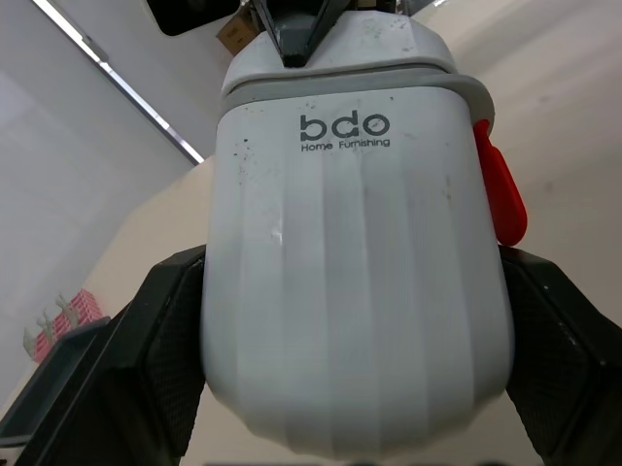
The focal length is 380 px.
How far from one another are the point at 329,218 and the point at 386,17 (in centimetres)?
6.2

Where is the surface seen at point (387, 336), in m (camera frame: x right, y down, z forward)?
(0.013, 0.017, 0.064)

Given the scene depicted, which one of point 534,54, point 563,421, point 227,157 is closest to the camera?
point 563,421

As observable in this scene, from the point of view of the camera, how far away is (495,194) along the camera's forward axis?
0.095m

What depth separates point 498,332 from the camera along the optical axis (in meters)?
0.067

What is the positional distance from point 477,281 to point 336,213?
2.8cm

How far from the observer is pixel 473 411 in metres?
0.066

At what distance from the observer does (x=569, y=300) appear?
0.066 meters

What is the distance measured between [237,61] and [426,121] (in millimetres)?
53

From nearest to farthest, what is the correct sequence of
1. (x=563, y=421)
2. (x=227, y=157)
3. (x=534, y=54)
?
(x=563, y=421) < (x=227, y=157) < (x=534, y=54)

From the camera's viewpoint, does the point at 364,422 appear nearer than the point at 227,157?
Yes

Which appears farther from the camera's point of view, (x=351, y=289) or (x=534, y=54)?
(x=534, y=54)

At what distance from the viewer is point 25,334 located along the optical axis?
67.4cm

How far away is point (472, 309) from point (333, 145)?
1.65 inches

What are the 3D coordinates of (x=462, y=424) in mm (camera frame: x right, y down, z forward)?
(27, 34, 66)

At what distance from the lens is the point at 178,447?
68 mm

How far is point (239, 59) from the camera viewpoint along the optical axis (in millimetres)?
101

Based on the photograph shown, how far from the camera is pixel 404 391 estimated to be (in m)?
0.063

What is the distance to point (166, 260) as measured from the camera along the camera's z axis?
0.082m

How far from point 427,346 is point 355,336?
0.012 m

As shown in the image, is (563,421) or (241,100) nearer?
(563,421)

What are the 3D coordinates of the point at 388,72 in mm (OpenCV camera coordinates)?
(18, -38, 88)
